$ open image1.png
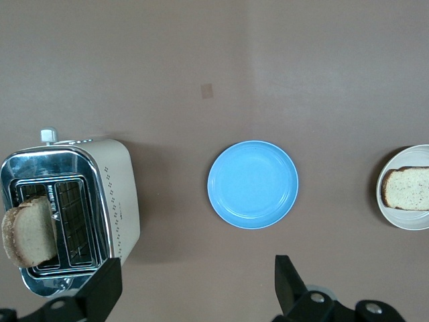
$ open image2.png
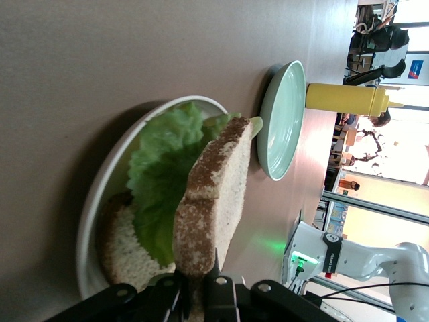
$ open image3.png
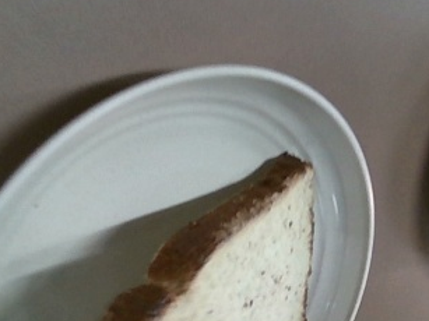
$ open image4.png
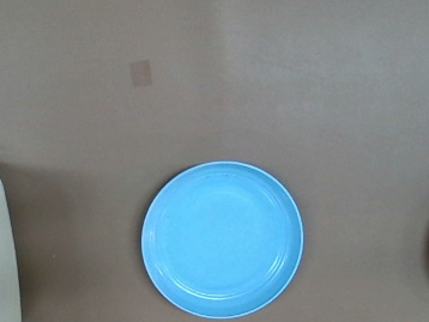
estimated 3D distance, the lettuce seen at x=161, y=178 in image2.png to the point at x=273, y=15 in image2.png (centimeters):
30.3
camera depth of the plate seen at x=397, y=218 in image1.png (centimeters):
59.7
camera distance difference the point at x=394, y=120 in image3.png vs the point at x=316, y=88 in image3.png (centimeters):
4.2
